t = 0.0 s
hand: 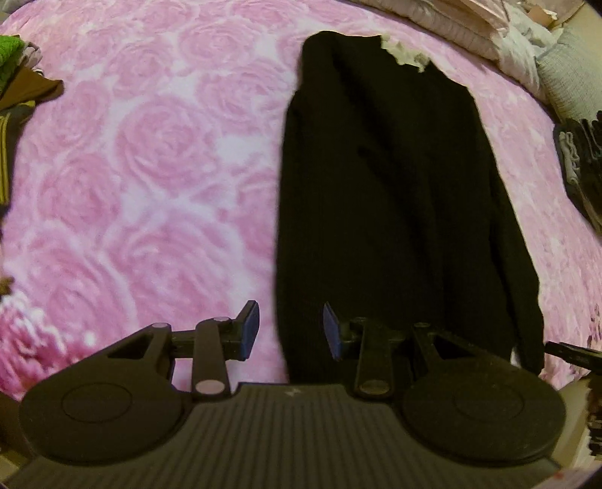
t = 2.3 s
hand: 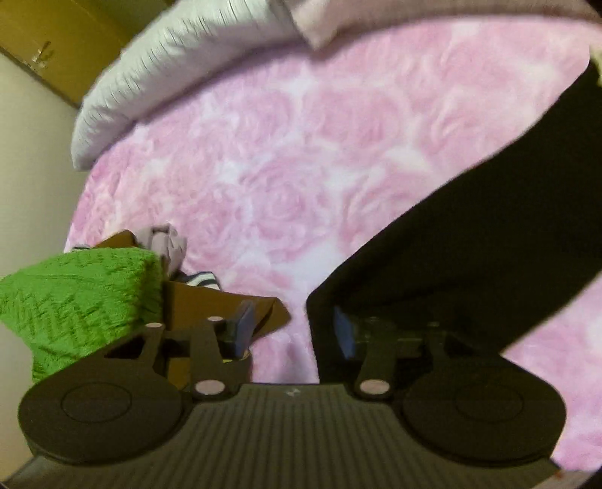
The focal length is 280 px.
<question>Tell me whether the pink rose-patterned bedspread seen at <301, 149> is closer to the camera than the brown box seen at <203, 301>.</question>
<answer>no</answer>
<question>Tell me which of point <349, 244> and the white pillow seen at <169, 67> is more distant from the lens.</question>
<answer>white pillow seen at <169, 67></answer>
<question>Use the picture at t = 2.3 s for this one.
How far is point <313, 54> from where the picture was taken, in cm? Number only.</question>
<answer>36.2</answer>
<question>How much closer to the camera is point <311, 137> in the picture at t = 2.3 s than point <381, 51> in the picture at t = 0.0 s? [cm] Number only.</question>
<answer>8.5</answer>
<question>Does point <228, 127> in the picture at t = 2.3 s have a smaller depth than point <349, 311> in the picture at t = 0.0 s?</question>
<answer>no</answer>
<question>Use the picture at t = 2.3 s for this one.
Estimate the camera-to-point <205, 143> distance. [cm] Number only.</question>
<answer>38.7</answer>
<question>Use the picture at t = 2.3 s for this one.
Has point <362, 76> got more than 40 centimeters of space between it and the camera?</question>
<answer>no</answer>
